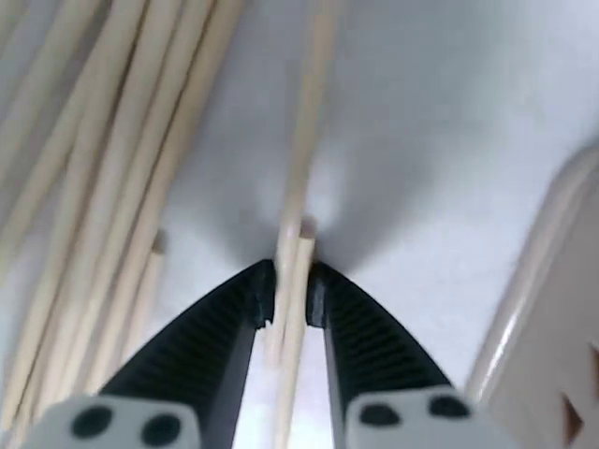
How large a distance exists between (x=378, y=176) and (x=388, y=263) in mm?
29

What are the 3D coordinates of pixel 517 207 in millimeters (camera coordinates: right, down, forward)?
(60, -5, 121)

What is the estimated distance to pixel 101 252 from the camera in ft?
0.43

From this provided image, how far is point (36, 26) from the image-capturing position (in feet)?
0.35

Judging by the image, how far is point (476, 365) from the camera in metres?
0.15

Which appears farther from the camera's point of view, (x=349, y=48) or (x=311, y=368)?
(x=311, y=368)

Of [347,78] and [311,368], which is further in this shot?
[311,368]

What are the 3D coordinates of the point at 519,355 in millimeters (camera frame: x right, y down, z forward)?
(69, 42, 137)

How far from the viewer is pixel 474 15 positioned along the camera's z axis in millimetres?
101

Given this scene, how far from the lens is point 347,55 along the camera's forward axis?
0.348 feet

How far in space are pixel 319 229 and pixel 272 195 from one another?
0.02 metres

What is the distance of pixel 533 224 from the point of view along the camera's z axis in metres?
0.12

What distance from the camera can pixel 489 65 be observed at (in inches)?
4.14

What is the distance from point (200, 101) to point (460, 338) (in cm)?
11.2

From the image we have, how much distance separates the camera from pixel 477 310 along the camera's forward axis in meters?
0.14

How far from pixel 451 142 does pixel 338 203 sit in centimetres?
3.5

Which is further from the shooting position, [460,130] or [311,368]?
[311,368]

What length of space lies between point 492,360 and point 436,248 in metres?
0.05

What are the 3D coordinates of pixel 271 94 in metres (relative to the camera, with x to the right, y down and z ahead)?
(-0.010, -0.035, 0.113)

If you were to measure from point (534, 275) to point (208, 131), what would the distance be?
10.7 centimetres

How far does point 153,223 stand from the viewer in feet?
0.44
